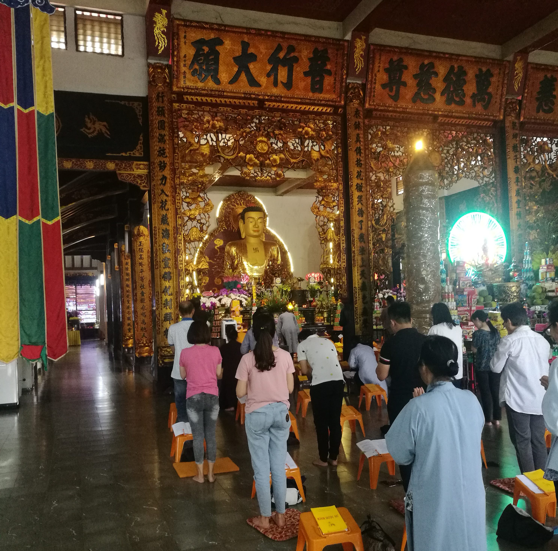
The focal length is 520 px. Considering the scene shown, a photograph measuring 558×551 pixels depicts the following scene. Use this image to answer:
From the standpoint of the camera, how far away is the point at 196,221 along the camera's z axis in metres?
7.85

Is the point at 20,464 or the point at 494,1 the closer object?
the point at 20,464

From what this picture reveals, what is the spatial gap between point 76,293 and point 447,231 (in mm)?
16989

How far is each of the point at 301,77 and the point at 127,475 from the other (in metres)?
6.07

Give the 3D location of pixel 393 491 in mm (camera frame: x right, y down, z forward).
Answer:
(827, 1566, 3797)

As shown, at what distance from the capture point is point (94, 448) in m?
5.12

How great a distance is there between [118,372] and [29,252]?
8563mm

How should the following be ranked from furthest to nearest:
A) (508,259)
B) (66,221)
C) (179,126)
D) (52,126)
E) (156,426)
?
(66,221) > (508,259) > (179,126) > (156,426) > (52,126)

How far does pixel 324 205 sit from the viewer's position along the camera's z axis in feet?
28.0

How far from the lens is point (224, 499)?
12.4 feet

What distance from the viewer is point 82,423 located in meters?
6.16

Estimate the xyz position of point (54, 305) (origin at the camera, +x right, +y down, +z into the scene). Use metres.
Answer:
(-1.08, 0.14, 2.52)

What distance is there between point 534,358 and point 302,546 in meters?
2.03

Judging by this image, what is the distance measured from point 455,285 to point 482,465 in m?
3.92

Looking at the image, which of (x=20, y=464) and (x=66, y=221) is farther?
(x=66, y=221)

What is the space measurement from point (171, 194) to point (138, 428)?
10.9 ft

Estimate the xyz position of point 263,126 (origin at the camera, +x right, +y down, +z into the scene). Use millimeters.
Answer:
(-234, -2282, 8008)

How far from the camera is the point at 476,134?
9.12m

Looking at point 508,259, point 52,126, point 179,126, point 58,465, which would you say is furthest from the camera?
point 508,259

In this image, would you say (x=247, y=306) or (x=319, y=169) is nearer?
(x=319, y=169)

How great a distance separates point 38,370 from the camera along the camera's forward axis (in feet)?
34.3

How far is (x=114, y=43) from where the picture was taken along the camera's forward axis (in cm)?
743

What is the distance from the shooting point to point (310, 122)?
27.1 ft
